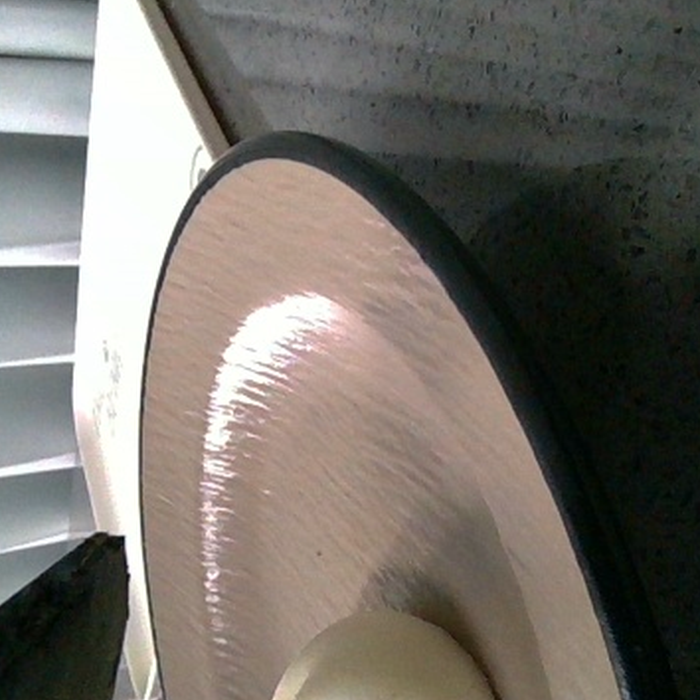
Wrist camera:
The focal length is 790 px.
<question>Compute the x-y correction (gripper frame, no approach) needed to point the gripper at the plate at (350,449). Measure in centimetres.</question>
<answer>left 1.1 cm; down 4.0 cm</answer>
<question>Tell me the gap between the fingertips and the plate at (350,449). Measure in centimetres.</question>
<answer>around 9.1 cm</answer>
